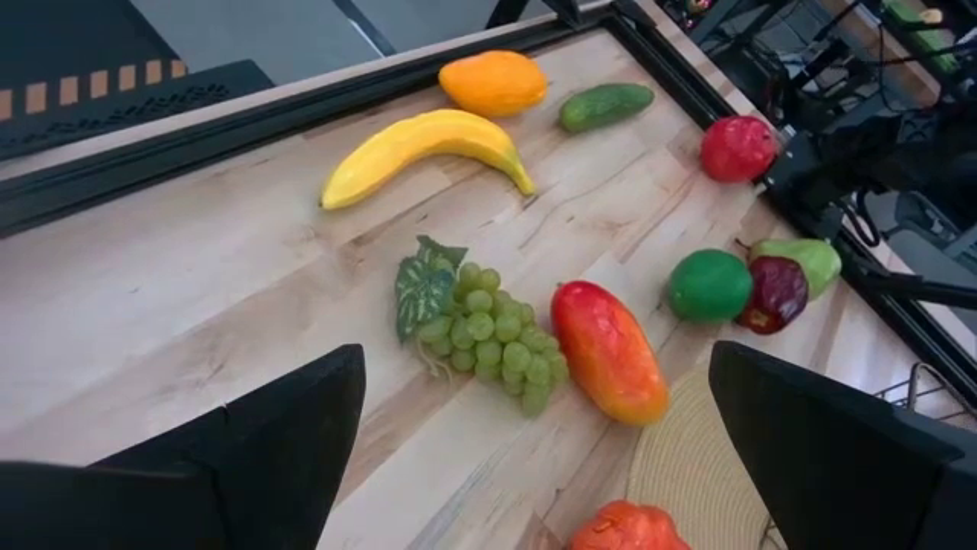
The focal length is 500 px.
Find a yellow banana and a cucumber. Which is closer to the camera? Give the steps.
Yellow banana: pixel (443, 132), depth: about 40.8 cm
Cucumber: pixel (605, 104), depth: about 53.8 cm
Compare the depths: 40.8 < 53.8
Answer: yellow banana
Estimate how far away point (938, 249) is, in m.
2.089
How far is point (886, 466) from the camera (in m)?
0.064
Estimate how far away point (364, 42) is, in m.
1.700
